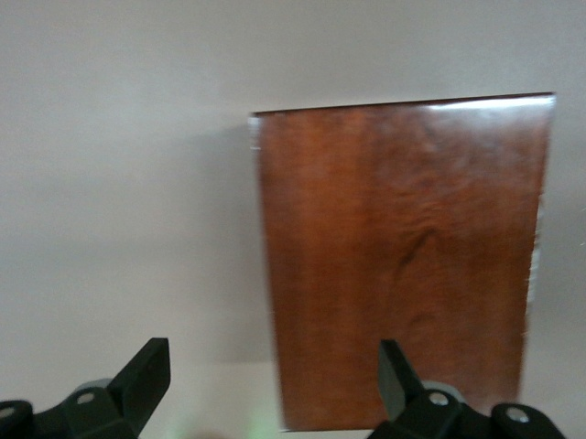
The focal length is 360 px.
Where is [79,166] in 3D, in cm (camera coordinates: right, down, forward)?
(-33.3, -8.7, 54.1)

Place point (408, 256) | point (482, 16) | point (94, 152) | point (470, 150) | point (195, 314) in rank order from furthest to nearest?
point (195, 314)
point (94, 152)
point (482, 16)
point (408, 256)
point (470, 150)

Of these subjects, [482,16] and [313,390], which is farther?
[482,16]

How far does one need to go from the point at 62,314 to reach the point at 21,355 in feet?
0.404

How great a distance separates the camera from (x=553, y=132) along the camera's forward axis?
0.504m

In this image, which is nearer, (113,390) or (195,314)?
(113,390)

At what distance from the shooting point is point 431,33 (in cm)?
47.6

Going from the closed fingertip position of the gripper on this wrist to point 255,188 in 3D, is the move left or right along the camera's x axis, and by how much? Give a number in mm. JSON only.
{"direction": "left", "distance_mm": 50}

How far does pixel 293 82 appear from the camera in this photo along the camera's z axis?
0.499 meters

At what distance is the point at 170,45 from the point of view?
491mm

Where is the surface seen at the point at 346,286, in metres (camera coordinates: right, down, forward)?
(0.049, 0.062, 0.347)

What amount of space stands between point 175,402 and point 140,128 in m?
0.490

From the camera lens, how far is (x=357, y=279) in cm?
34.5

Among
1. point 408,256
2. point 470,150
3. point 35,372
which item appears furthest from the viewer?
point 35,372

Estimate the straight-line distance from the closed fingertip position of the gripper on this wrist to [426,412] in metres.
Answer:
0.081

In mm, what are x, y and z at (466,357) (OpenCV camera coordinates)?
(176, 138, 363)

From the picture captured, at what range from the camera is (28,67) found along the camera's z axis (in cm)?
50.5

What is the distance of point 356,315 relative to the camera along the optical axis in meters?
0.355

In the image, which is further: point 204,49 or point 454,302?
point 204,49

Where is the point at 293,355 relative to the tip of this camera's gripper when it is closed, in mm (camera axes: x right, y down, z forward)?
(8, 76, 207)

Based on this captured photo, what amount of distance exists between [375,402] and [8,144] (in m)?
0.630

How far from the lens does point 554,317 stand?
57.6cm

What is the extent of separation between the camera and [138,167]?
538 mm

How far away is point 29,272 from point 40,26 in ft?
1.249

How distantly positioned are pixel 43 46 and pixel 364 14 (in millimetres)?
450

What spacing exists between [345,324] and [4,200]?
22.41 inches

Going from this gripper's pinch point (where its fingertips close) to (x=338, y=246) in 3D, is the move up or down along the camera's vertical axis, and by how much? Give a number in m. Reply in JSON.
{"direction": "up", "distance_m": 0.040}
